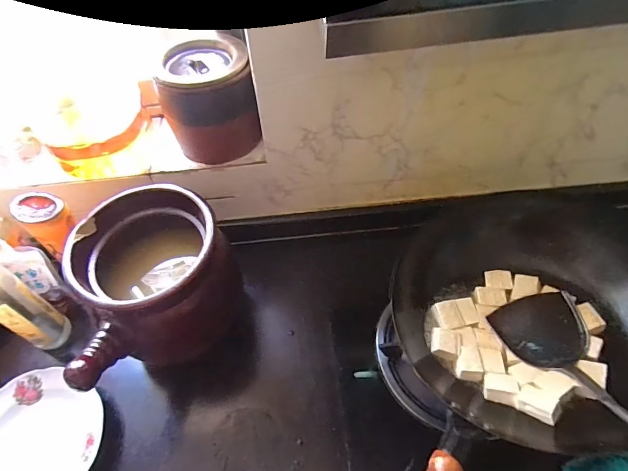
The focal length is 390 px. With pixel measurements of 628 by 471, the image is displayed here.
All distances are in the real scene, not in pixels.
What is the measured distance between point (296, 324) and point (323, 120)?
324mm

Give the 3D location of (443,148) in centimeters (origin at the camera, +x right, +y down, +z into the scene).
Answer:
(20.2, -13.8, 64.1)

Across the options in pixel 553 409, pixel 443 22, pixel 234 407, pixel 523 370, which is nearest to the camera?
pixel 553 409

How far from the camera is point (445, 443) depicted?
42.4cm

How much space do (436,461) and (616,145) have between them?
60.9cm

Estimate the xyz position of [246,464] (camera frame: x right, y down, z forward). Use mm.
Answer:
(-91, 305, 522)

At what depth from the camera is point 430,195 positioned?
0.724 metres

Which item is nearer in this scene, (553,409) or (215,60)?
(553,409)

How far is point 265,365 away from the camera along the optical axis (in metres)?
0.652

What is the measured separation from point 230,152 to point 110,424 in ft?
1.422

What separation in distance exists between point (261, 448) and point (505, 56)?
0.609 metres

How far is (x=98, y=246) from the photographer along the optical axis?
0.510 m

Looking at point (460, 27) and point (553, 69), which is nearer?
point (553, 69)

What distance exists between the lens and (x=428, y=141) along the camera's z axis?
625 mm

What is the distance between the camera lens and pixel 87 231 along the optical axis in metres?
0.502

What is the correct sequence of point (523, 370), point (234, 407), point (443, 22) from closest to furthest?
point (523, 370), point (234, 407), point (443, 22)

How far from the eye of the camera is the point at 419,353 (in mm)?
517

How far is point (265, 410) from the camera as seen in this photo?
0.571 meters

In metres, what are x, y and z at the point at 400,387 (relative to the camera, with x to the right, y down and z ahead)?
(0.122, 0.216, 0.573)

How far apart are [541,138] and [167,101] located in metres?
0.581

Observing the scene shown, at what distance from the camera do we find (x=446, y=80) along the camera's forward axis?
0.543 m

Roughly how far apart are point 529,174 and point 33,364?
0.923 metres

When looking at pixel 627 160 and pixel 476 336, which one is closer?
pixel 476 336
